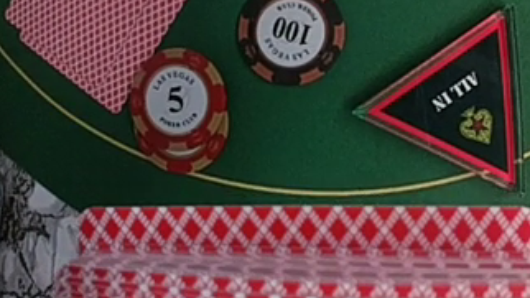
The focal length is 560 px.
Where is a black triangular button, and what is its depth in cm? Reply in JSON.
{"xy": [453, 107], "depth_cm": 19.5}
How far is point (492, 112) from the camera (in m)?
0.192
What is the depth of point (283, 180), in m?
0.213
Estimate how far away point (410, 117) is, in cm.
19.8
